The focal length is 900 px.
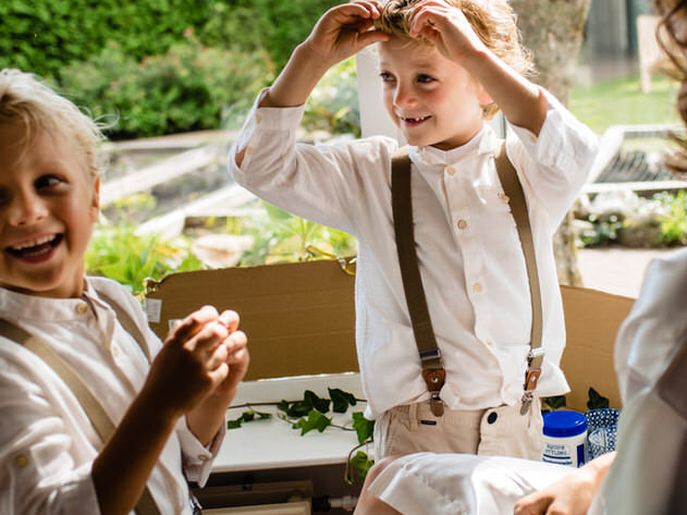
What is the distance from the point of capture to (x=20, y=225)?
41.7 inches

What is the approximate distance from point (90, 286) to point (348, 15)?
0.63 metres

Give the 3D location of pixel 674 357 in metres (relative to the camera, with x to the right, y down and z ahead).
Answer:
(0.28, 0.09, 0.75)

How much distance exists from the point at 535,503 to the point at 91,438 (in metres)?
0.54

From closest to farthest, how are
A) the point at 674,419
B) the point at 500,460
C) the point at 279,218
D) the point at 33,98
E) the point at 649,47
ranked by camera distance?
the point at 674,419 → the point at 33,98 → the point at 500,460 → the point at 649,47 → the point at 279,218

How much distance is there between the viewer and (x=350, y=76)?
2.13 metres

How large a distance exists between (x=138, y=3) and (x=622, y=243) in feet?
4.12

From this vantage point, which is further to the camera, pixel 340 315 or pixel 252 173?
pixel 340 315

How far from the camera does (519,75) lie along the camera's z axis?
4.85 ft

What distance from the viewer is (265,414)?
2.10 m

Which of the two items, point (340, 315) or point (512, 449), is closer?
point (512, 449)

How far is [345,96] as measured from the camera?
7.04ft

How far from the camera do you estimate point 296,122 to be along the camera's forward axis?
155 cm

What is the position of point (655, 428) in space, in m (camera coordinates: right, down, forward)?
(0.27, 0.15, 0.77)

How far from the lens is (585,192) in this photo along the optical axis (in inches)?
78.6

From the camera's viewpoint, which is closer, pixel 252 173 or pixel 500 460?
pixel 500 460

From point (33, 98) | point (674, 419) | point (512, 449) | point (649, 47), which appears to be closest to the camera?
point (674, 419)

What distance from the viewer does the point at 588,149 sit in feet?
4.80

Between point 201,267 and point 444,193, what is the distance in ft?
2.77

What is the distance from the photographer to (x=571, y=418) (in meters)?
1.63

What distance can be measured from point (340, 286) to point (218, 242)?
437 mm

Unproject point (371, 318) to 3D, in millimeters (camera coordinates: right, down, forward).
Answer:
(51, 106, 1594)

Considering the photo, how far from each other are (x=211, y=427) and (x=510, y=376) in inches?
21.5
